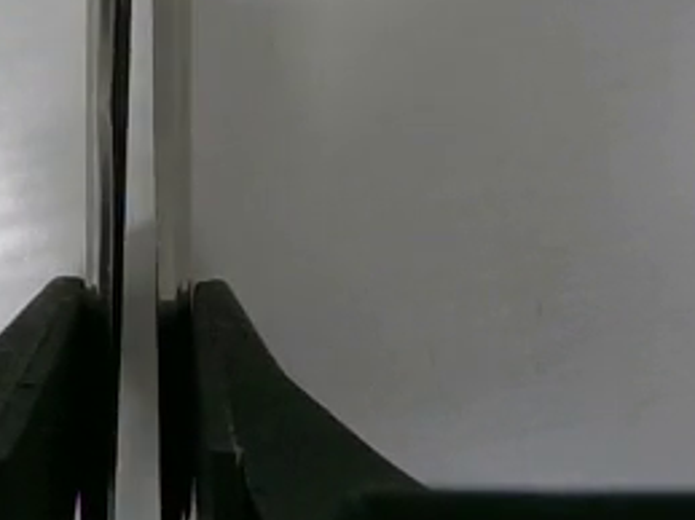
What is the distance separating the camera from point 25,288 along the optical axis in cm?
15.0

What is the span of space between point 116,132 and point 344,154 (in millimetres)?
33

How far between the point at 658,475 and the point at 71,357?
94 millimetres

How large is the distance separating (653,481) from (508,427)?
2.3 centimetres

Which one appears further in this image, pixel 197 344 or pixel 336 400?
pixel 336 400

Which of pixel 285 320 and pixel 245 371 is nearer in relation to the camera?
pixel 245 371

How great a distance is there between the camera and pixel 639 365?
164 millimetres

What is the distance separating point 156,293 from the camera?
0.151 m

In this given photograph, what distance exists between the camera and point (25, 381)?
100mm

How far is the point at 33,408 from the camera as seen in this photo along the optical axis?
0.094 metres

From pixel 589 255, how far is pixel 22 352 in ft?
0.283

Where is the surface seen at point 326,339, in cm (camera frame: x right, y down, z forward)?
(-0.4, 1.1, 15.7)

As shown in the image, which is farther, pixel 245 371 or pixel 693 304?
pixel 693 304

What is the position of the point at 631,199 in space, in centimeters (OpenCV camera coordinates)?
(4.0, -0.9, 15.9)

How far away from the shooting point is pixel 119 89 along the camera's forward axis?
14.7 cm

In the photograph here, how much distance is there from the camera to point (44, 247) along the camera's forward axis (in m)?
0.149

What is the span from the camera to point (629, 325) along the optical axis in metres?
0.163

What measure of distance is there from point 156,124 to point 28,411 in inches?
2.56

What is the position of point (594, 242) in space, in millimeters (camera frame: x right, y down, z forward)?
(35, -3, 160)

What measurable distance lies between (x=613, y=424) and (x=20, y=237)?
9.1 cm

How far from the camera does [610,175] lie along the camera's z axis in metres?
0.158
